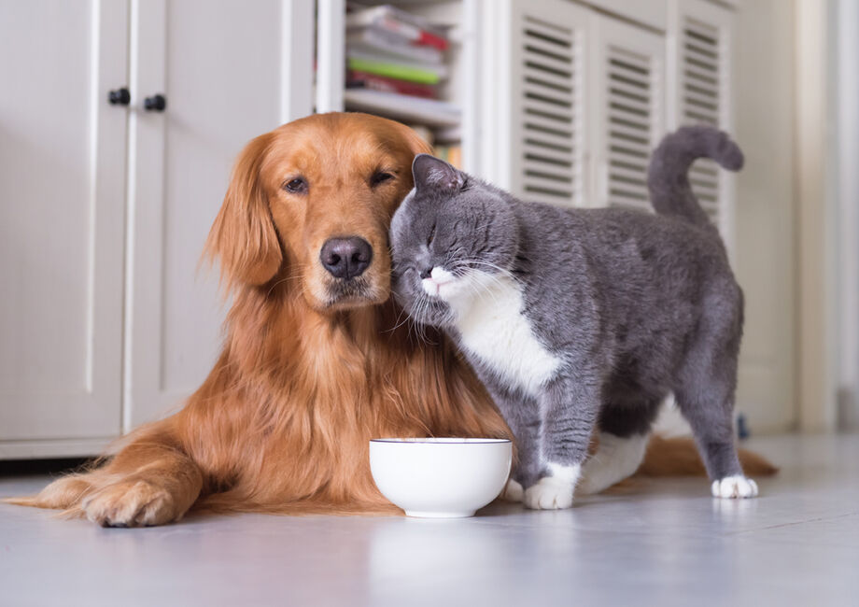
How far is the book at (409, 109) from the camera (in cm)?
308.0
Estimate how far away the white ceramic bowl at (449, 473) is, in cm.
141.7
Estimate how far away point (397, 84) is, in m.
3.068
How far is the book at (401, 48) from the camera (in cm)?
306.6
